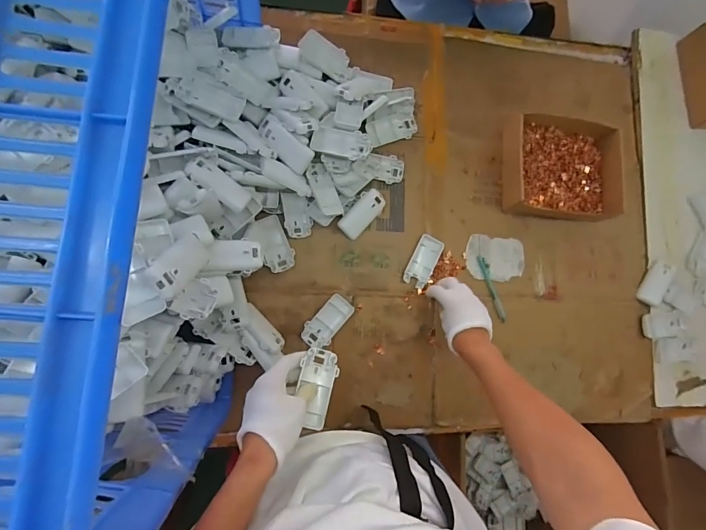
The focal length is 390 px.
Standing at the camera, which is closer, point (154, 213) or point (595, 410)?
point (154, 213)

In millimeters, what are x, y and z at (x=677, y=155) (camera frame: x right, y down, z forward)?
(658, -223, 769)

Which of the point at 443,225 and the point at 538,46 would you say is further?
the point at 538,46

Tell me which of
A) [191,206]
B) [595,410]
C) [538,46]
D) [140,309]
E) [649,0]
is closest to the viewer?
[140,309]

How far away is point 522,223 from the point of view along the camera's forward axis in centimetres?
73.0

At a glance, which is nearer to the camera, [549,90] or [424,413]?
[424,413]

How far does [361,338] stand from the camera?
677mm

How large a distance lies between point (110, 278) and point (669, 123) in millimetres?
998

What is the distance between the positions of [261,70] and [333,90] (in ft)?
0.406

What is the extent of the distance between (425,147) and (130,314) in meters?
0.557

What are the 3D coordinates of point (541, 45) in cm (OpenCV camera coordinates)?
(38.9, -45.4, 78.8)

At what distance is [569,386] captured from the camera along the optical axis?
0.716m

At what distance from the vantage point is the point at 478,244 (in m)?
0.721

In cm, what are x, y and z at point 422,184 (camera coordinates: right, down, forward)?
(12.7, -14.8, 71.0)

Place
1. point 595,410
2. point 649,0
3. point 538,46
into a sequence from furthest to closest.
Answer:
1. point 649,0
2. point 538,46
3. point 595,410

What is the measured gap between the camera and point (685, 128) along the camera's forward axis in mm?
762

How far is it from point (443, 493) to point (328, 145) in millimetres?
514

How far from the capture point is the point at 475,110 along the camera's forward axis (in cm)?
82.6

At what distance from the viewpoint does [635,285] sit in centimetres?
73.9

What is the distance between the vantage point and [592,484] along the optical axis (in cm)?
32.7

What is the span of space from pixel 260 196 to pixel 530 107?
1.992ft

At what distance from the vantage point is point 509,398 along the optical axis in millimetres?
443

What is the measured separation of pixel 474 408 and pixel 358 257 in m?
0.336
